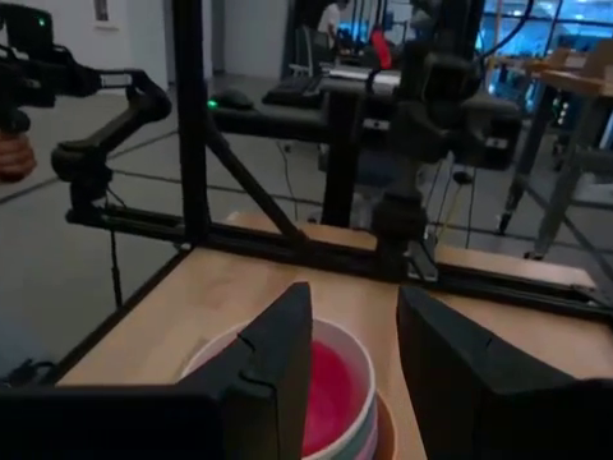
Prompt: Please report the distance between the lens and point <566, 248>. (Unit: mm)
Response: I'd estimate 2747 millimetres.

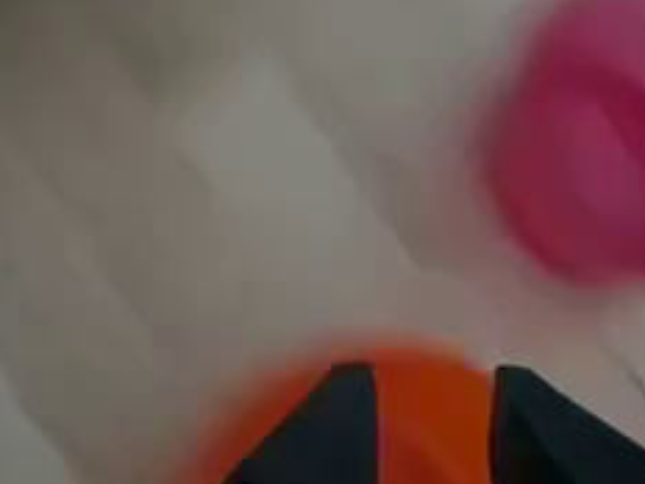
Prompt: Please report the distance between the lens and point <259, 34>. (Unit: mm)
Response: I'd estimate 317 millimetres.

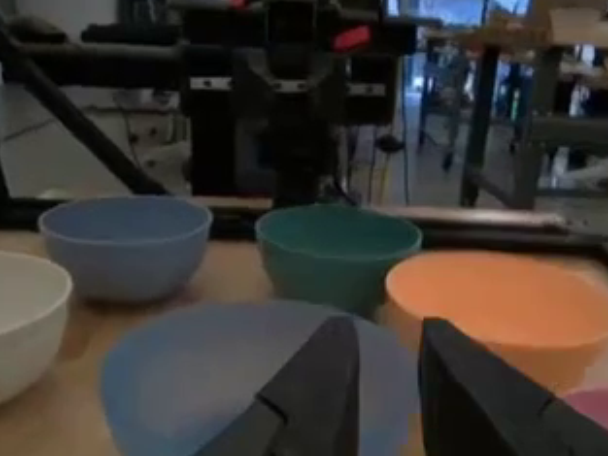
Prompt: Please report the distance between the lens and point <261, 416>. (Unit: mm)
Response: I'd estimate 70 millimetres.

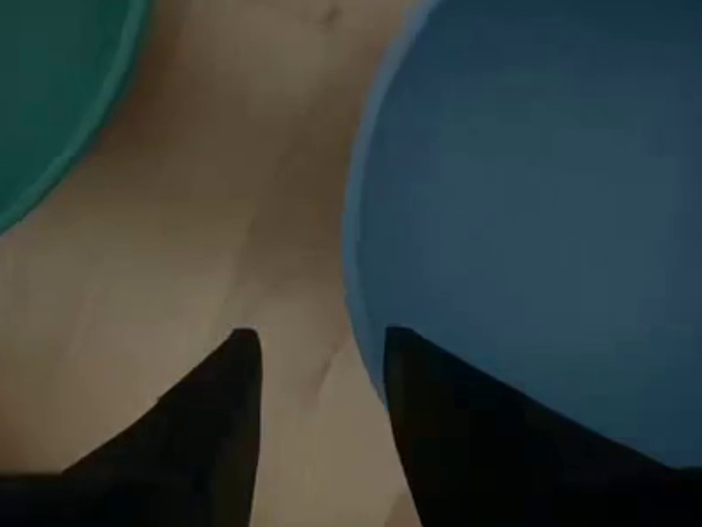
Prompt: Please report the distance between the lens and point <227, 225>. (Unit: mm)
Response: I'd estimate 183 millimetres.

